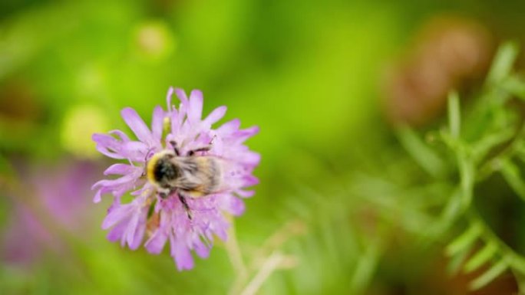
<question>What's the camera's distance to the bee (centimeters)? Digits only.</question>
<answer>19.7</answer>
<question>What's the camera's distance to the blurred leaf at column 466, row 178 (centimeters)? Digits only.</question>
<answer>23.6</answer>
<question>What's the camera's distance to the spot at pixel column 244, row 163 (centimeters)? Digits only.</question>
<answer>20.8</answer>
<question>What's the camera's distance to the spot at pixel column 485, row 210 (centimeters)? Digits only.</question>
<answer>32.1</answer>
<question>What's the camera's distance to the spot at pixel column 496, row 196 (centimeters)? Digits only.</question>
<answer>32.4</answer>
